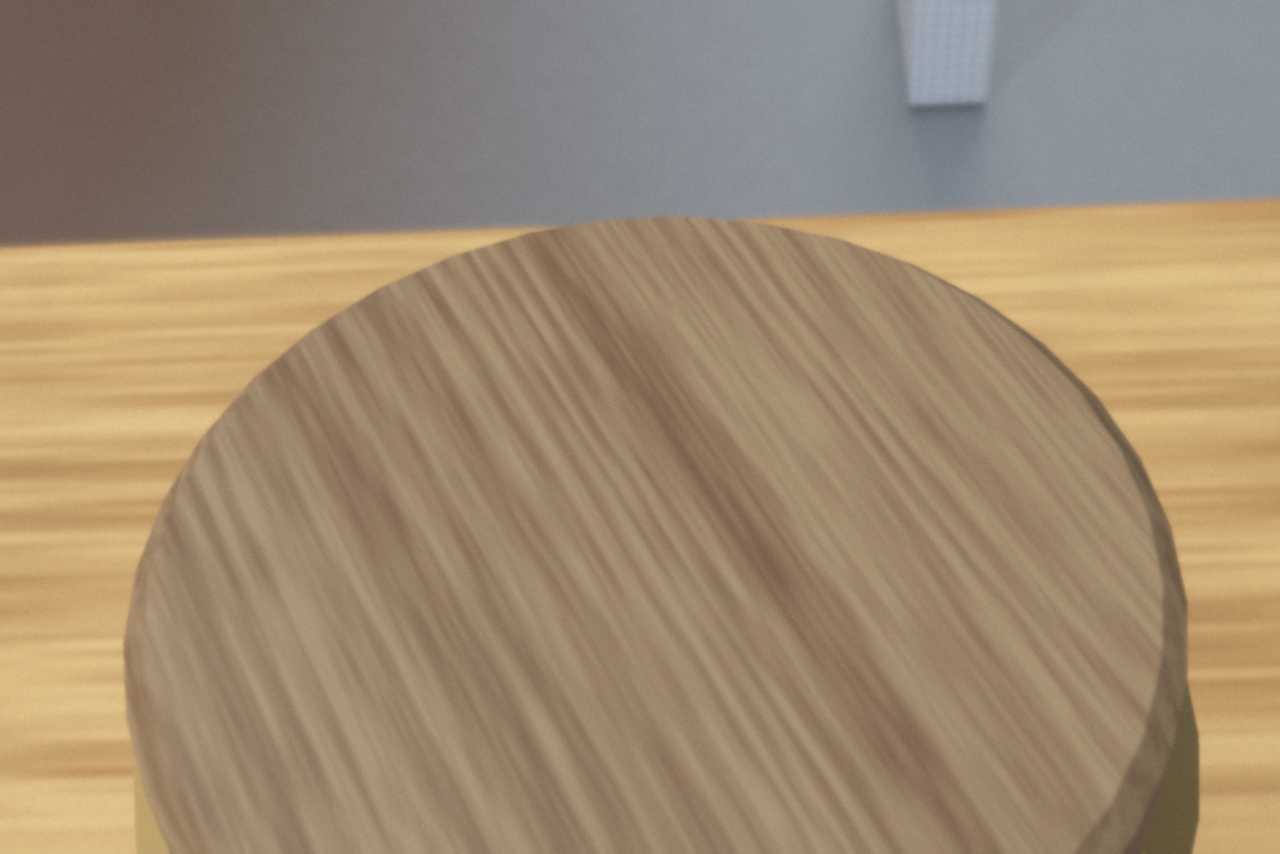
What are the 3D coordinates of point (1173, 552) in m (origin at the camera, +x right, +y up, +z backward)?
(0.039, -0.009, -0.159)

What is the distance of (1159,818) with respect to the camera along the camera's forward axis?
0.162 meters

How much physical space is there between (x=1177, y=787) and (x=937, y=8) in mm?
1638

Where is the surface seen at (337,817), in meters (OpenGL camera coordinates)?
(-0.021, -0.027, -0.146)

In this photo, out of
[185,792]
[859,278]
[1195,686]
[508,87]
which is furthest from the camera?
[508,87]

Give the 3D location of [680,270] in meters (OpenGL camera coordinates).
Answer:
(0.003, 0.013, -0.178)

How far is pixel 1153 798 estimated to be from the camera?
0.485 feet

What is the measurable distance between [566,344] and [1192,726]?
0.058 m

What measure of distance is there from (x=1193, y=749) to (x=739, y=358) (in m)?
0.047

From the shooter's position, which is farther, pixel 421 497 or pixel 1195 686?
pixel 1195 686

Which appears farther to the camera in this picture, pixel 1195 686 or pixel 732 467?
pixel 1195 686

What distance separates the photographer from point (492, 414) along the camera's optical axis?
0.554 feet

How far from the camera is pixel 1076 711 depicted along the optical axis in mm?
148

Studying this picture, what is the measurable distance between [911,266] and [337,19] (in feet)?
6.005

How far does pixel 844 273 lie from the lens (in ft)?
0.580

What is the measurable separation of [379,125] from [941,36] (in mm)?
484

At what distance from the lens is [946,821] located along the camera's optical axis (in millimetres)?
143

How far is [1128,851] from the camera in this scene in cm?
14.5

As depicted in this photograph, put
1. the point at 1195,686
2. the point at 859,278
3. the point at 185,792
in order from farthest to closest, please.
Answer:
the point at 1195,686, the point at 859,278, the point at 185,792

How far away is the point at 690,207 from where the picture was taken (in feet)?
5.788

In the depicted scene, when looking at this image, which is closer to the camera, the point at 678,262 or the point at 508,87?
the point at 678,262

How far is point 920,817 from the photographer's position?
0.471ft
